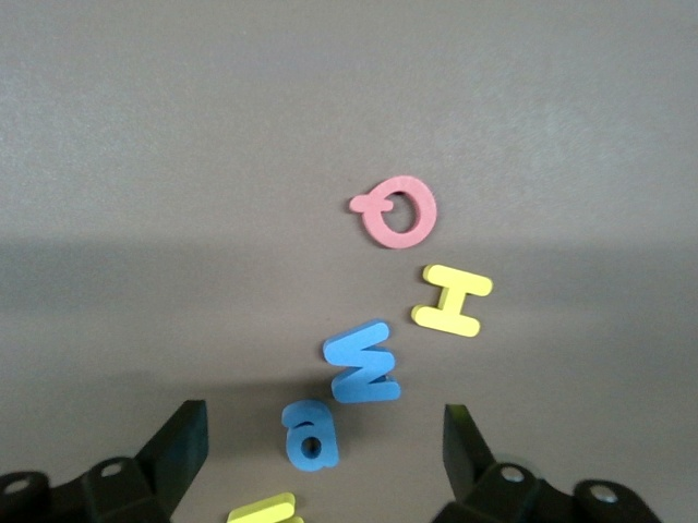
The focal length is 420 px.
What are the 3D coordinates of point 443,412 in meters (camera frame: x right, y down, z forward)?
(0.046, 0.074, 0.213)

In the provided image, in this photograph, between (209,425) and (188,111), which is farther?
(209,425)

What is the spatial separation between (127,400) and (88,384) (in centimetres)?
1.8

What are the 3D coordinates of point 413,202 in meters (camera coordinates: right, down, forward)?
(0.028, -0.029, 0.190)

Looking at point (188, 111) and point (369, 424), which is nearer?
point (188, 111)

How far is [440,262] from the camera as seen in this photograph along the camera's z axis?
7.92 inches

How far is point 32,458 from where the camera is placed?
192 mm

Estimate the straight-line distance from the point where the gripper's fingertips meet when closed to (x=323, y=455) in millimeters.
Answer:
46

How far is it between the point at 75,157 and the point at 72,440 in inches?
5.04

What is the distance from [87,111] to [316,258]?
4.47 inches

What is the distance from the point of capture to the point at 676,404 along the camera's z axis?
228 mm

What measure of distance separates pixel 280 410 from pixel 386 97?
15.4 cm

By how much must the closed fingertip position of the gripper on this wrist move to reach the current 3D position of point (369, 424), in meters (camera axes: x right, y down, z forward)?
(0.019, 0.016, 0.045)

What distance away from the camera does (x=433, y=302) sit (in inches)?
8.02

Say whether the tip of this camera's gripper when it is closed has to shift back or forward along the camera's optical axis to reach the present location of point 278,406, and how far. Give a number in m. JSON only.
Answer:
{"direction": "forward", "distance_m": 0.038}

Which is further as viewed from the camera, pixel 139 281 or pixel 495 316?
pixel 495 316

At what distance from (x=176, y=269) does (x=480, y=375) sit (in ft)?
0.51

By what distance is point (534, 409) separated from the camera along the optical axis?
8.59 inches

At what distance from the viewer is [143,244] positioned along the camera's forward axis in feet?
0.60

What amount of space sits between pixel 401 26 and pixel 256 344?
15.7 cm

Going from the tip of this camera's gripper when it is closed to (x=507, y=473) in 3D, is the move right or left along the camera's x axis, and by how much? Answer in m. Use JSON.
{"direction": "right", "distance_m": 0.049}

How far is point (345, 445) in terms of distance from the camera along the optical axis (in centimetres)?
20.9

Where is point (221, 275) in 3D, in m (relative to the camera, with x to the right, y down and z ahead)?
(-0.059, 0.004, 0.190)

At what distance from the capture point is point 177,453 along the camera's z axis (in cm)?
12.5

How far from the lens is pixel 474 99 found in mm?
192
